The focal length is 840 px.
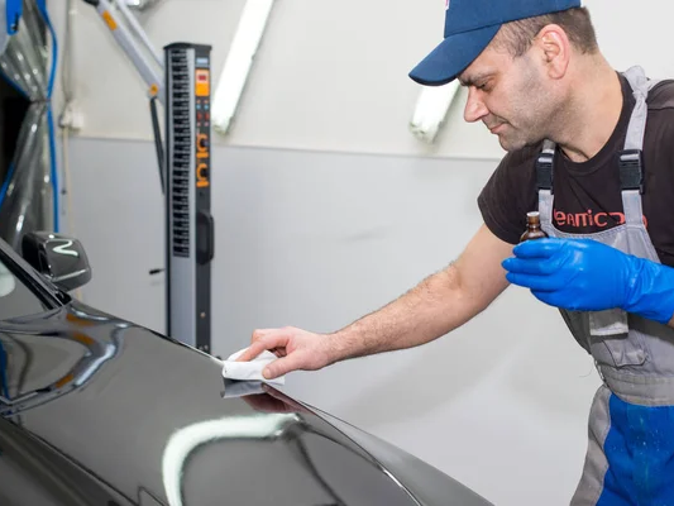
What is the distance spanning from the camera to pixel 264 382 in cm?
169

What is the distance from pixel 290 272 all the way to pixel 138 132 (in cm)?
136

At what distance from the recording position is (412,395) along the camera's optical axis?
3299 millimetres

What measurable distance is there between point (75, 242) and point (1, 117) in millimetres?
3165

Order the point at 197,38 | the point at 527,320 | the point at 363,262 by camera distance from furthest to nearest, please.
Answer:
the point at 197,38 > the point at 363,262 > the point at 527,320

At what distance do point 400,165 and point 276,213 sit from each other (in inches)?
30.4

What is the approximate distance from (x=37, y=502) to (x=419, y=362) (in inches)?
87.5

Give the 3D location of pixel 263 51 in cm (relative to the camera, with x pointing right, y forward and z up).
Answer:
(-32, 369, 89)

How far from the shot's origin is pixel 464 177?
2.98m

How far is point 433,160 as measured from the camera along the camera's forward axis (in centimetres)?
308

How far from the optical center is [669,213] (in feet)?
4.86

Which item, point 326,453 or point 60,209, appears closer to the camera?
point 326,453

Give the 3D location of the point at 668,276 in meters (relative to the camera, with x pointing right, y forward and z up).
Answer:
(0.55, 1.41, -0.04)

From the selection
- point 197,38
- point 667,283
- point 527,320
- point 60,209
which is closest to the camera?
point 667,283

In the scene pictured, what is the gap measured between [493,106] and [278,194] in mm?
2247

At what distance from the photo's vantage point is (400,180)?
3.20 m

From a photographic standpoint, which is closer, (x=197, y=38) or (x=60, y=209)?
(x=197, y=38)

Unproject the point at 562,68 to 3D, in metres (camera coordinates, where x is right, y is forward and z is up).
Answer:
(0.40, 1.50, 0.33)

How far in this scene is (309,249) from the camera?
11.9ft

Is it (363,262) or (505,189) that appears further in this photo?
(363,262)

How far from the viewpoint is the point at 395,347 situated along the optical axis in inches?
74.1

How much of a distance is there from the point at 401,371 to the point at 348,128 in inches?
39.0

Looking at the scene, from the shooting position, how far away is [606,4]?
258cm
